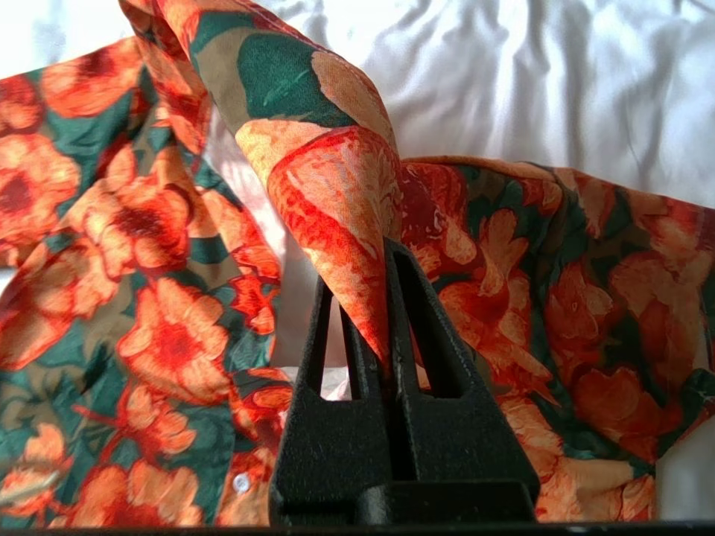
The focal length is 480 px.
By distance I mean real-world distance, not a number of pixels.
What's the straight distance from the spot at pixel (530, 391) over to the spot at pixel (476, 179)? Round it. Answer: 13 cm.
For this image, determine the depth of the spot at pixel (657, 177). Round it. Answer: 35 cm.
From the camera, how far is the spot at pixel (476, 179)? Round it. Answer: 29 cm.
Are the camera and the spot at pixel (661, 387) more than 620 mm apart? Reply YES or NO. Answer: NO.
